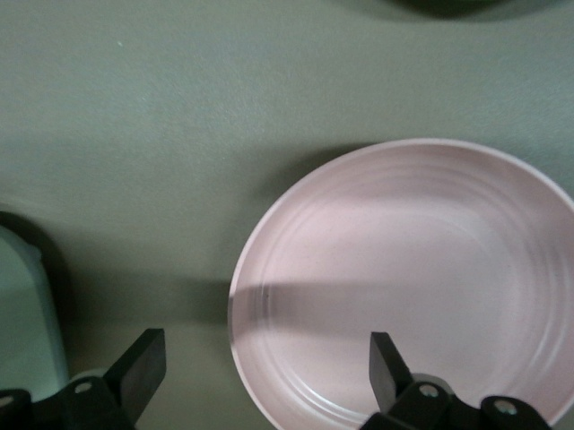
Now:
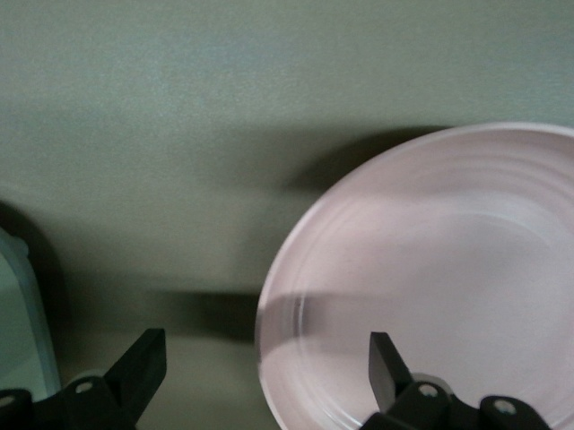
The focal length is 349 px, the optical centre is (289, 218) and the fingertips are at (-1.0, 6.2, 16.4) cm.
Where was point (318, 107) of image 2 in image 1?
[275, 130]
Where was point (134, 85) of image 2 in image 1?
[126, 117]
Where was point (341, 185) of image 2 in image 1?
[290, 192]
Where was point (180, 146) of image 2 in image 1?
[165, 165]
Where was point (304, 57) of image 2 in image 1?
[262, 91]
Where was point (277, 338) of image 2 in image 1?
[249, 324]
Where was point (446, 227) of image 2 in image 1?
[387, 227]
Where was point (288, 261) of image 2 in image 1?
[253, 256]
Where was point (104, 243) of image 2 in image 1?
[104, 247]
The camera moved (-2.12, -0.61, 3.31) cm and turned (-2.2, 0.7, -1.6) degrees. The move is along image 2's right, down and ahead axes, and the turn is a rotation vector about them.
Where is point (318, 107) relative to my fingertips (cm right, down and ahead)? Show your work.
Match in image 1: (275, 130)
Lens distortion: small
Without the rotation = (275, 130) rotated by (2.2, -0.7, 1.6) degrees = (273, 115)
Shift in x = 273 − 318 = -45 px
Pixels from centre = 273 − 289 = -16 px
Depth = (focal length × move right − pixels from centre × move ahead) / shift = (349 × (-2.12) − (-16) × 3.31) / (-45) = (-739.88 − (-52.96)) / (-45) = -686.92 / (-45) = 15.3 cm
Right of the camera = (x − centre x) × depth / focal length = (318 − 289) × 15.3 / 349 = 1.3 cm
Down from the camera = (y − centre y) × depth / focal length = (107 − 218) × 15.3 / 349 = -4.9 cm
From the fingertips = (right, down, depth) − fingertips = (1.3, -4.9, 15.3) − (-1.0, 6.2, 16.4) = (2.3, -11.1, -1.1) cm
Would closing now pinch that exact spot? no
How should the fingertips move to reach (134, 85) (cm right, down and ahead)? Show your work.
Match in image 1: (126, 117)
Lens distortion: small
Without the rotation = (126, 117) rotated by (2.2, -0.7, 1.6) degrees = (122, 97)
Shift in x = 122 − 134 = -12 px
Pixels from centre = 122 − 289 = -167 px
Depth = (focal length × move right − pixels from centre × move ahead) / shift = (349 × (-2.12) − (-167) × 3.31) / (-12) = (-739.88 − (-552.77)) / (-12) = -187.11 / (-12) = 15.6 cm
Right of the camera = (x − centre x) × depth / focal length = (134 − 289) × 15.6 / 349 = -6.9 cm
Down from the camera = (y − centre y) × depth / focal length = (85 − 218) × 15.6 / 349 = -5.9 cm
From the fingertips = (right, down, depth) − fingertips = (-6.9, -5.9, 15.6) − (-1.0, 6.2, 16.4) = (-5.9, -12.1, -0.8) cm
Would closing now pinch that exact spot? no
